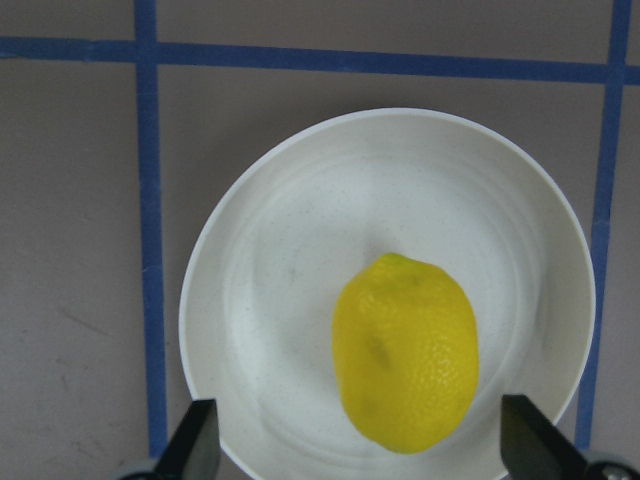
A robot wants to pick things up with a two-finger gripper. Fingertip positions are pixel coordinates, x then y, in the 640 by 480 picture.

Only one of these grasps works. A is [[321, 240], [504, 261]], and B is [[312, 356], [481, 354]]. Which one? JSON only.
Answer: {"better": "B", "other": "slips"}

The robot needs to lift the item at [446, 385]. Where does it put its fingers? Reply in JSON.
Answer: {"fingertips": [[309, 346], [484, 342]]}

